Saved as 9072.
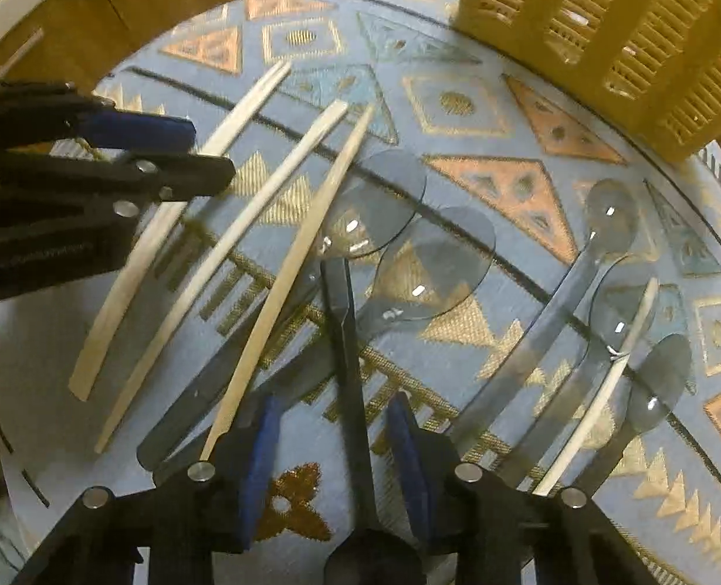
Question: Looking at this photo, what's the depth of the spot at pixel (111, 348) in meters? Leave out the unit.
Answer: 0.135

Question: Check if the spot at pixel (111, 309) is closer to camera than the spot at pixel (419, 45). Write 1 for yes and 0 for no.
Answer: 1

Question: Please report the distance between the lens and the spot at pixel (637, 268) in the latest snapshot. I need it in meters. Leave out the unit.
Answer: 0.143

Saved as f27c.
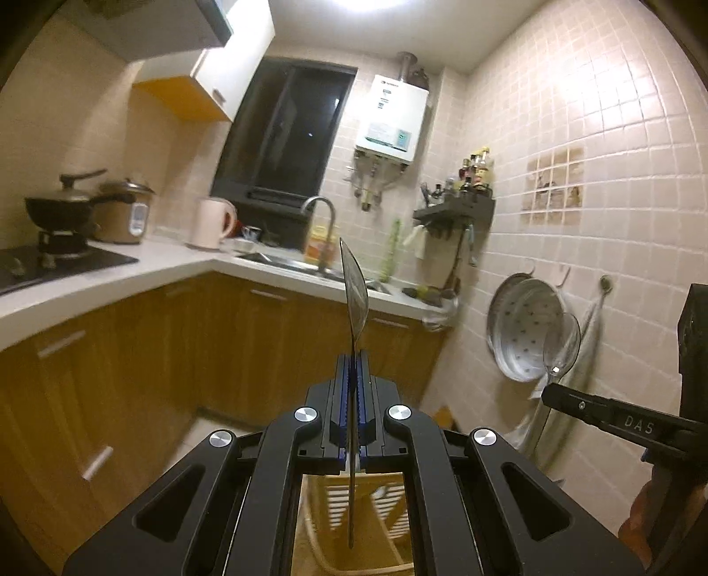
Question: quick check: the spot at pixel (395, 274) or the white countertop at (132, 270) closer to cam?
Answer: white countertop at (132, 270)

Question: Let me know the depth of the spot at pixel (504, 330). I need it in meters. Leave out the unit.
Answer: 0.704

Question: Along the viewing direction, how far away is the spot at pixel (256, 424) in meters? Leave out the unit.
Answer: 1.180

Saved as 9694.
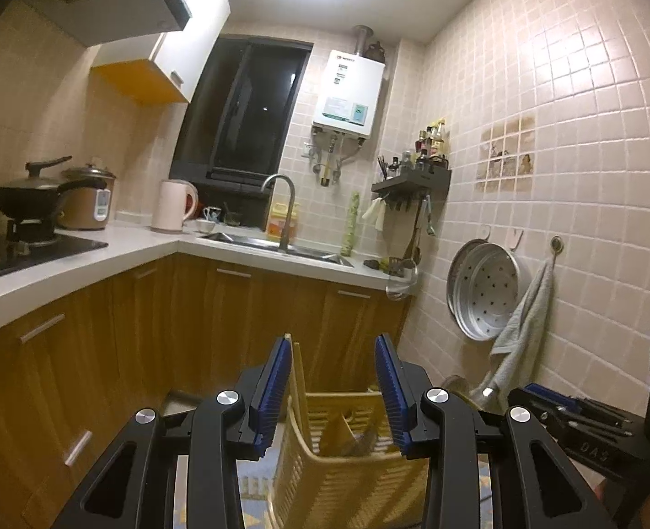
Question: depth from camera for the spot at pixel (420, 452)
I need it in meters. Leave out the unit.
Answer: 0.060

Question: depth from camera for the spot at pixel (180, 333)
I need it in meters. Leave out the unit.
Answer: 1.114

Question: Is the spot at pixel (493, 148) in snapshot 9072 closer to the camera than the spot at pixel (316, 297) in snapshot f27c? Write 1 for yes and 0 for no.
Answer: 1

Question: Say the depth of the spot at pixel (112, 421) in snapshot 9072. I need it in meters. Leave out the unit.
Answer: 0.127

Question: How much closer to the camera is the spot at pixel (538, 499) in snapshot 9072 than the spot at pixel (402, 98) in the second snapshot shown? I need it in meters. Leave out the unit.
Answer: 1.238

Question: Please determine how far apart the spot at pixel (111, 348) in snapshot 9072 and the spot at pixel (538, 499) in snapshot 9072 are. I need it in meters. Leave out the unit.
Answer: 0.173

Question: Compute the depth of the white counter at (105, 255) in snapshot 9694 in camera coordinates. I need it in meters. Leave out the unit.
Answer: 0.573

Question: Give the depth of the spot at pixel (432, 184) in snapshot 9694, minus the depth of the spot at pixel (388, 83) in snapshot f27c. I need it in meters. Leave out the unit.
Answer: -0.249

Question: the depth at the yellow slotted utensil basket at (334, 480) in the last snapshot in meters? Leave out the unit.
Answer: 0.145

